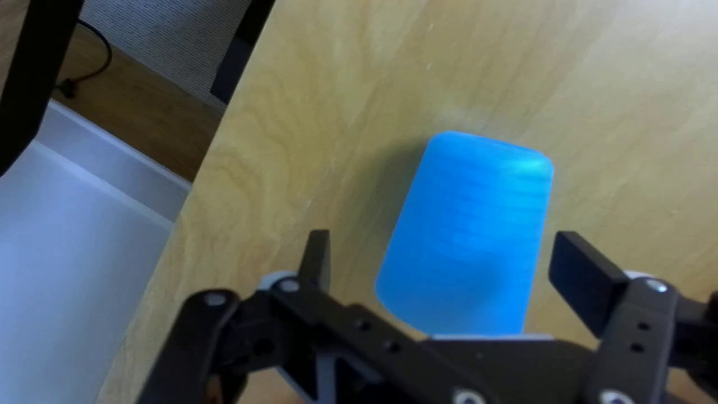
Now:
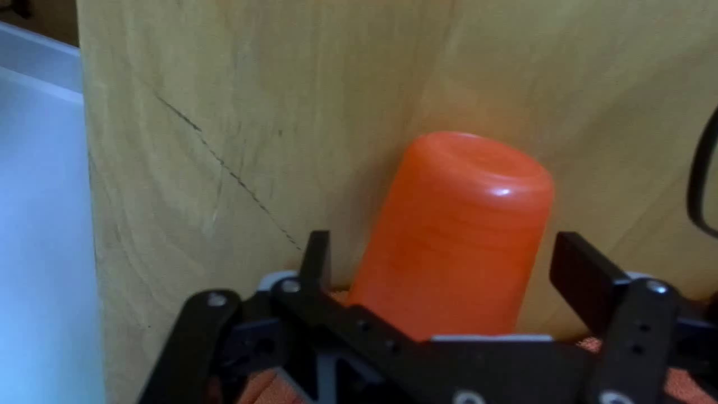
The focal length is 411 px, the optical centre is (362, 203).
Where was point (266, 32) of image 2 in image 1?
hidden
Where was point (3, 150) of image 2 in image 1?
[12, 218]
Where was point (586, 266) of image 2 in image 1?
on the gripper
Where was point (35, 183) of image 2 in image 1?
[30, 255]
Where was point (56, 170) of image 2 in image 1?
[52, 246]
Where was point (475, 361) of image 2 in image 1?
on the gripper
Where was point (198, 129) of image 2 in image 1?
hidden
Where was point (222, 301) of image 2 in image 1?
on the gripper
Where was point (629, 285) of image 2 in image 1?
on the gripper
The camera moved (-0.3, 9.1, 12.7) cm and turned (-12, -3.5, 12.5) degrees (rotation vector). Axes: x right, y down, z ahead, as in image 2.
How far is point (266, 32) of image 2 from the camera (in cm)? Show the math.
In image 1: hidden, so can't triangulate
Depth by eye ≈ 16.5 cm
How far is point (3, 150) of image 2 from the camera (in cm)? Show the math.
In image 1: (12, 218)
Lens distortion: small
Corrected for the turn = (12, 218) rotated by (12, 3.5, -12.5) degrees = (56, 203)
Disparity in x = 56 − 3 = 53 px
Pixels from centre = 56 − 362 = -306 px
Depth = (focal length × move right − pixels from centre × move ahead) / disparity = (411 × (-0.3) − (-306) × 12.7) / 53 = (-123.3 − (-3886.2)) / 53 = 3762.9 / 53 = 71.0 cm
